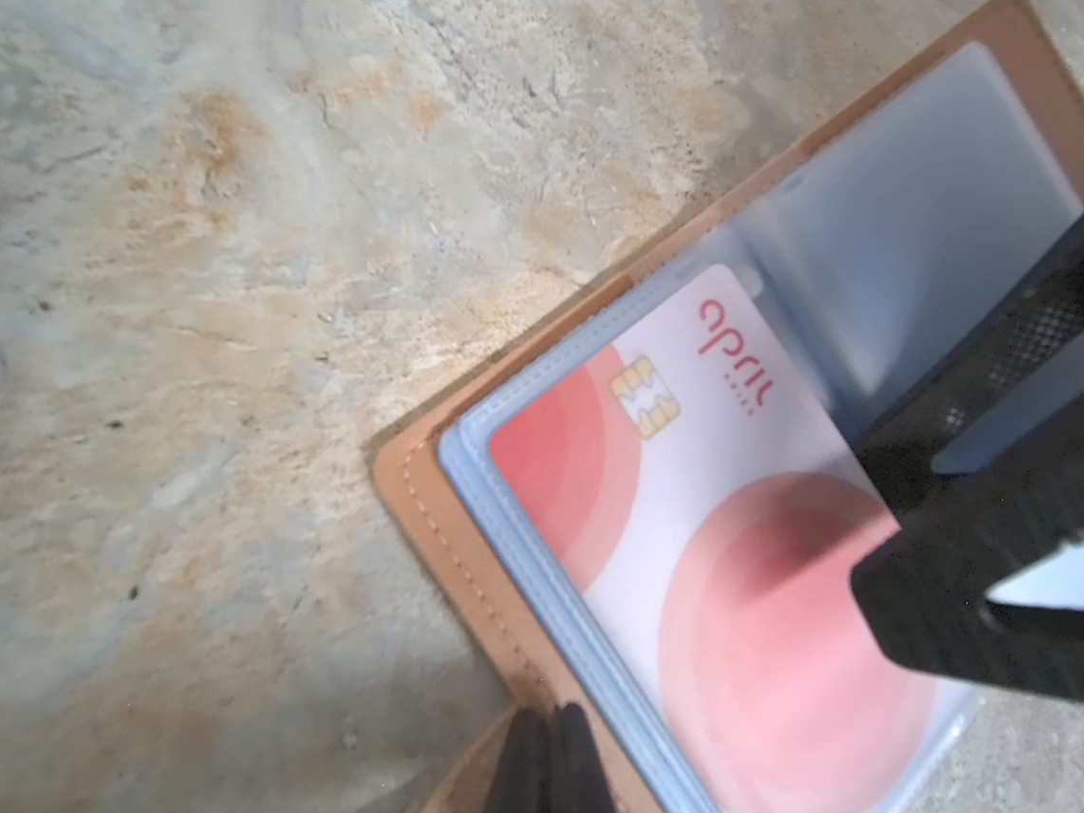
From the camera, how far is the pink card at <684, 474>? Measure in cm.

Approximately 10.7 centimeters.

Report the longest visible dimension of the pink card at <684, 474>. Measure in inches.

Best guess, 3.5 inches.

